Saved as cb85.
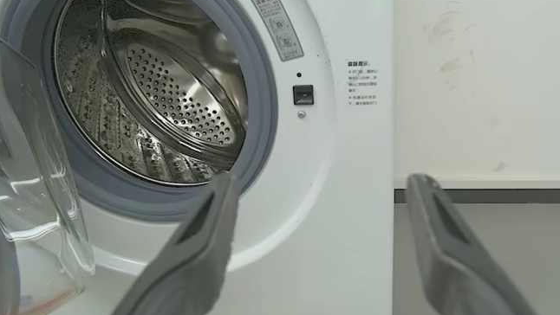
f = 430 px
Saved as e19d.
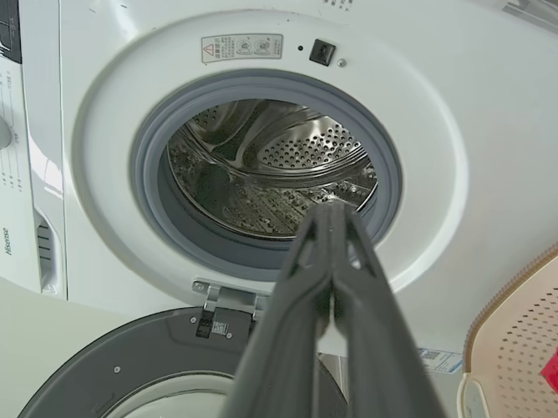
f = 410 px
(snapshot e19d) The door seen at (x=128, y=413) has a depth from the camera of 55.4 cm.
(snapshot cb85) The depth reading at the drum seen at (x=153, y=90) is 91.5 cm.
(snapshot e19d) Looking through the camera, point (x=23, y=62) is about 43.2 cm away.
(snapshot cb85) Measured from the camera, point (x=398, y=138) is 106.1 cm away.
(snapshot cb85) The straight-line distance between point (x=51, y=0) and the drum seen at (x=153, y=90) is 40.1 cm.
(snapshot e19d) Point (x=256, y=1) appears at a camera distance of 36.5 cm.
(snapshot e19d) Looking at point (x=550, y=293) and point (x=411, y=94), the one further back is point (x=550, y=293).
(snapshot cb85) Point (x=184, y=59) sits 88.6 cm from the camera.
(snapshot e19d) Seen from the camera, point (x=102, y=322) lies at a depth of 142.7 cm.
